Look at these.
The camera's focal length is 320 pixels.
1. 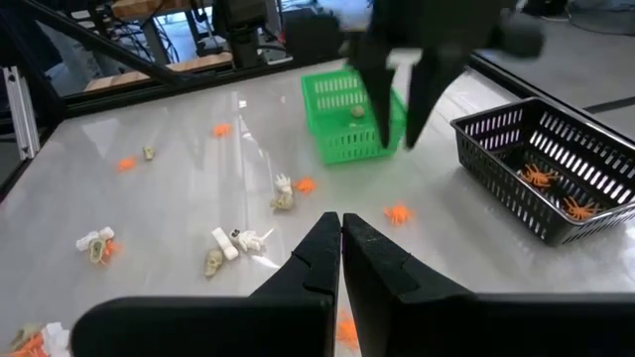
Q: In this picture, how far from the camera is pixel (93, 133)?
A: Pixel (93, 133) is at a depth of 53.3 cm.
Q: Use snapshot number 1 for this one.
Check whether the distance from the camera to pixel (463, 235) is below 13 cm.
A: Nope
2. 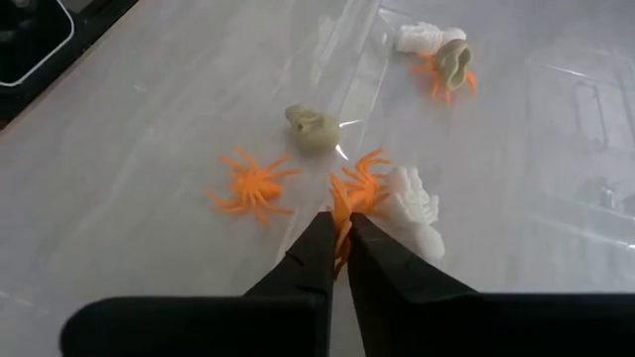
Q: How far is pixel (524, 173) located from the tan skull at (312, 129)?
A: The estimated distance from the tan skull at (312, 129) to pixel (524, 173) is 9.3 cm.
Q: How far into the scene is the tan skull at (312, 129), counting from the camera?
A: Looking through the camera, the tan skull at (312, 129) is about 12.7 cm away.
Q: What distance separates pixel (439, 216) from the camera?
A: The camera is separated from pixel (439, 216) by 12.3 cm.
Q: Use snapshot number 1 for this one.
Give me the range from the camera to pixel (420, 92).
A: Pixel (420, 92) is at a depth of 25.2 cm.
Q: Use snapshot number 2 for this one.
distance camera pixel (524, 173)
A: From where the picture was taken, pixel (524, 173) is about 13.7 cm away.
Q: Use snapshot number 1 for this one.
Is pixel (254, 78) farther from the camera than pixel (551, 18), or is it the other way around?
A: Comparing how far pixel (254, 78) and pixel (551, 18) are from the camera, the farther is pixel (551, 18).
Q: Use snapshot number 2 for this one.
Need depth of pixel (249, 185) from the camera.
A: The camera is separated from pixel (249, 185) by 12.0 cm.
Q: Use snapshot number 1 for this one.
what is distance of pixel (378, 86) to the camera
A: Pixel (378, 86) appears at a camera distance of 24.0 cm.
